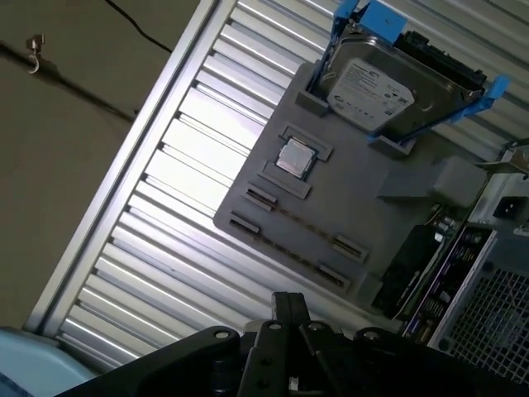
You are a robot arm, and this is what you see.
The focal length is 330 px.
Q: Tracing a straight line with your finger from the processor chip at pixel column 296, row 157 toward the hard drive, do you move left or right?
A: Right.
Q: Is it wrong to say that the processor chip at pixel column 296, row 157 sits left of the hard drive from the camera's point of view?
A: No.
